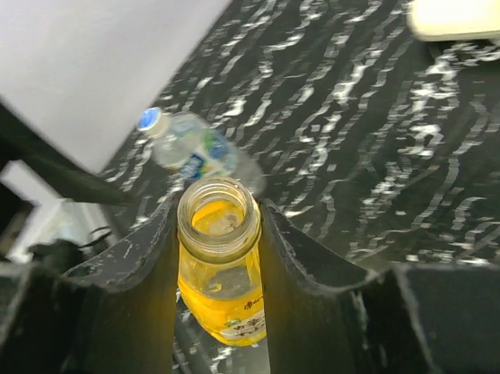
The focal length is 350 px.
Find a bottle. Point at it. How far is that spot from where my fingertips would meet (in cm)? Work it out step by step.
Where the fingertips would meet: pixel (221, 208), depth ≈ 14.9 cm
Bottle: pixel (191, 149), depth ≈ 39.7 cm
Ahead = object depth - fingertip depth = 39.7 - 14.9 = 24.8 cm
Right of the fingertips ≈ -3.7 cm
Down from the fingertips ≈ -3.4 cm
Total distance = √(ahead² + right² + down²) = √(24.8² + (-3.7)² + (-3.4)²) = 25.3 cm
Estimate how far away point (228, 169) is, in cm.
43.9
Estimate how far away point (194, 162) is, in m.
0.41
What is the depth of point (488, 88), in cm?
37.8
